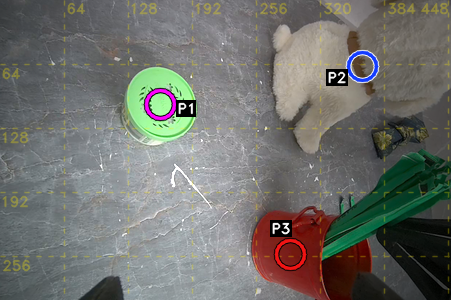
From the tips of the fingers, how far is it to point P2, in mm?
311 millimeters
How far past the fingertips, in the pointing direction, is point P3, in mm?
131 millimeters
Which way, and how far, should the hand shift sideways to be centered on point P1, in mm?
Left: 75 millimeters
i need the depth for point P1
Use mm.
233 millimeters
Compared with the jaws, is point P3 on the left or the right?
Right
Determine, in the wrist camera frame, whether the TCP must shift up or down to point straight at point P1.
Up
